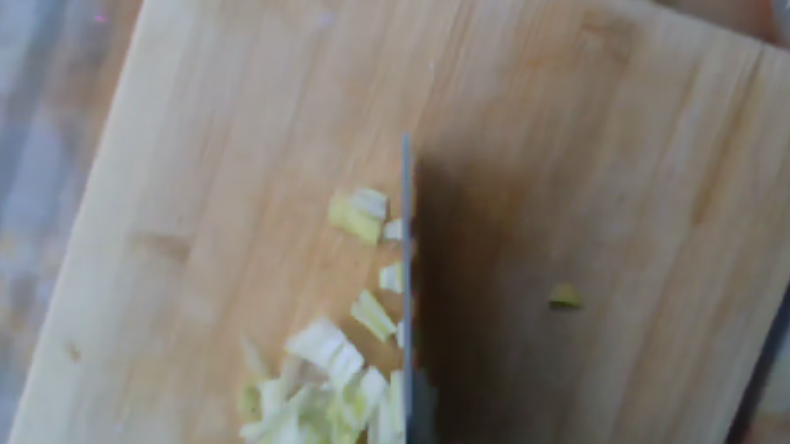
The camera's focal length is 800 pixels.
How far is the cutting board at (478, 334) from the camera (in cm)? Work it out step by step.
Real span ≈ 23.6 cm
Edges: (81, 211), (733, 413)
Span in pixels = √((733 - 81)² + (413 - 211)²) = 683 px
Depth = focal length × real span / span in pixels = 800 × 23.6 / 683 = 27.6 cm
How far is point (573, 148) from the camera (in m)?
0.272
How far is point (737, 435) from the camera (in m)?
0.304
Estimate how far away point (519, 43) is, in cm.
26.7
